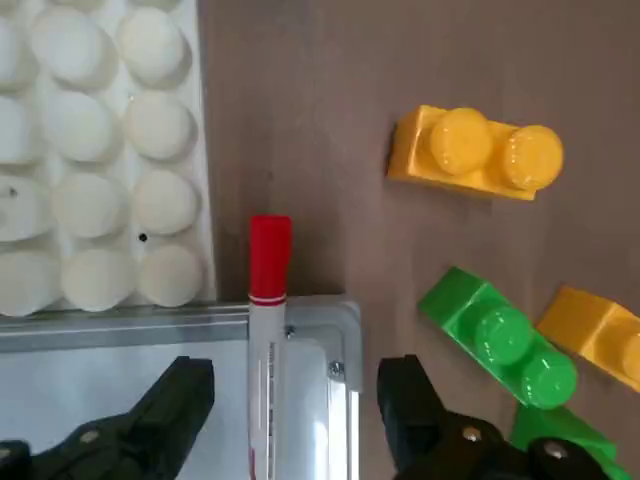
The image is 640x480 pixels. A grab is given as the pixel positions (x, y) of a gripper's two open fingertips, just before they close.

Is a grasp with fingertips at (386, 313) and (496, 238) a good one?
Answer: No

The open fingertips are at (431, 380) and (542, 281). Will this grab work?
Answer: Yes

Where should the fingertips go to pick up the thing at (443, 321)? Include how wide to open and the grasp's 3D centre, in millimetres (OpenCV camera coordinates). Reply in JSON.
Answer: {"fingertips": [[455, 372], [525, 297]], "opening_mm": 52, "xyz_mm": [85, 46, 195]}

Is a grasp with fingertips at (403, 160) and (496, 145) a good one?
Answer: No

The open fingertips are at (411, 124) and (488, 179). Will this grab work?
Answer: No

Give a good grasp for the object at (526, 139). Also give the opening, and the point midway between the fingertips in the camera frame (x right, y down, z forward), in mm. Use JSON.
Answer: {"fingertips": [[451, 211], [477, 100]], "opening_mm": 53, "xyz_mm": [67, -42, 183]}

